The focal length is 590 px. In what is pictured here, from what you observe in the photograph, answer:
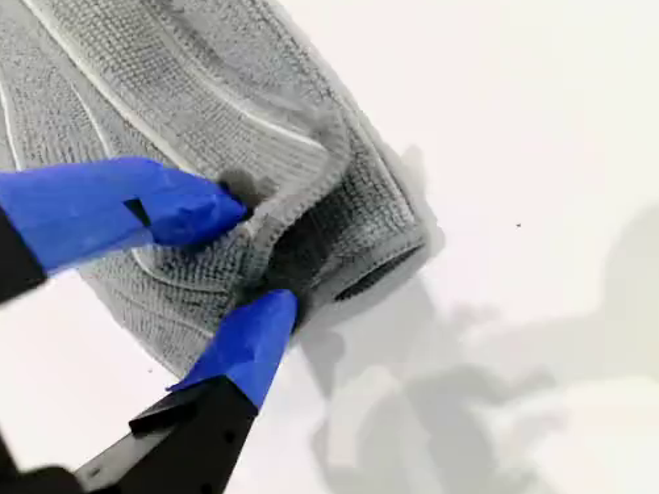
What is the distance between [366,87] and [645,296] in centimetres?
9.1

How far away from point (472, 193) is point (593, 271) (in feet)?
0.12

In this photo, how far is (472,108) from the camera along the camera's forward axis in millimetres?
155

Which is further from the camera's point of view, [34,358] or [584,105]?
[34,358]

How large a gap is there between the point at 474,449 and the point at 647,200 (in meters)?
0.09

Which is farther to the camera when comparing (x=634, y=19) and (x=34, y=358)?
(x=34, y=358)

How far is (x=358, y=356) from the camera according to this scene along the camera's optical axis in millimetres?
185

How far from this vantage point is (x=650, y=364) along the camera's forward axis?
15.2 centimetres

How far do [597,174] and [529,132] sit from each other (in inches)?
0.77

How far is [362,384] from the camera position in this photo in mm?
187

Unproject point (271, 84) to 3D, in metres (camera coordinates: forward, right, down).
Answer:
(0.155, -0.015, -0.043)

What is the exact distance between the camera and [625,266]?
15.1 cm

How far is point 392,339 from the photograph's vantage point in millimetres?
181

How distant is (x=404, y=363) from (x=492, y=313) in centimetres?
3.1

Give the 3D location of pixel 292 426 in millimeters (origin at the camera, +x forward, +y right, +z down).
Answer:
(201, -12, 60)

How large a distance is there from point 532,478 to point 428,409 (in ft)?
0.11

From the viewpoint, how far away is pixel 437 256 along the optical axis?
17.0 centimetres

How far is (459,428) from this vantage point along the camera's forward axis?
0.18 metres

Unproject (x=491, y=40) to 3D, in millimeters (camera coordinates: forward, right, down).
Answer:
(148, 41, -52)

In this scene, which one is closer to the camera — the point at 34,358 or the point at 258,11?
the point at 258,11

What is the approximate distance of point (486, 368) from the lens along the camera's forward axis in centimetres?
17.3
